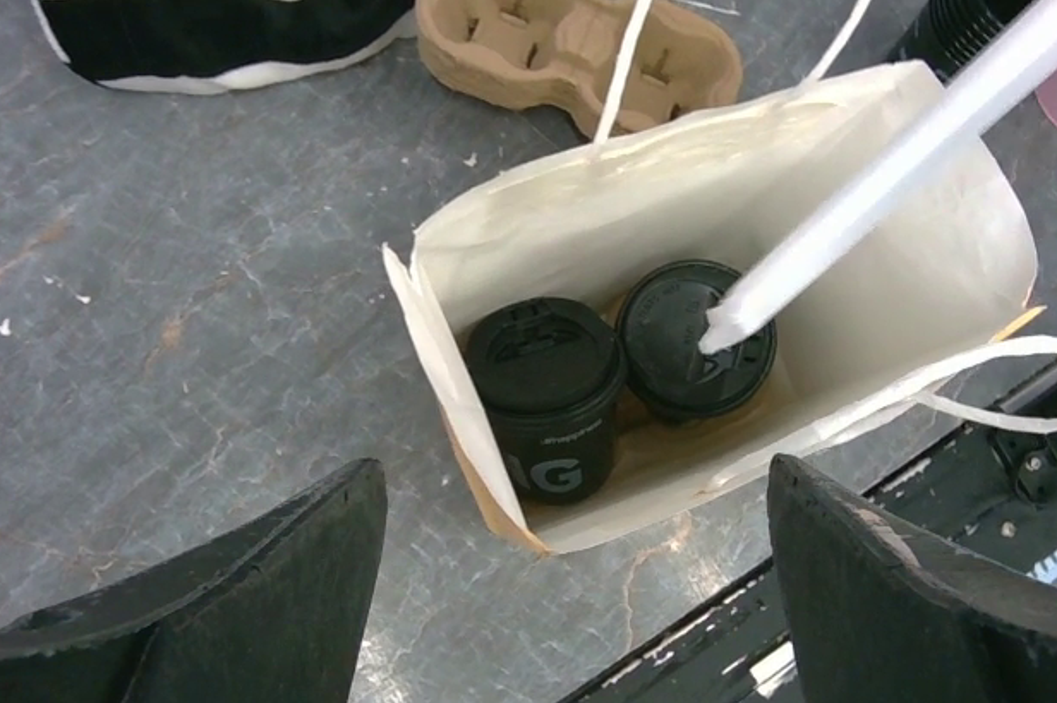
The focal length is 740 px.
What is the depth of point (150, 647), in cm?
6.8
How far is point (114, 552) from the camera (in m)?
0.45
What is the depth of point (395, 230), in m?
0.51
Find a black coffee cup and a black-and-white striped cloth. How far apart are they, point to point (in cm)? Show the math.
Black coffee cup: pixel (543, 352), depth ≈ 39.2 cm
Black-and-white striped cloth: pixel (199, 30), depth ≈ 45.3 cm
Offset in the image plane ≈ 29.4 cm
Depth offset = 45.3 − 39.2 = 6.1 cm
Distance = √(offset in the image plane² + depth offset²) = √(29.4² + 6.1²) = 30.0 cm
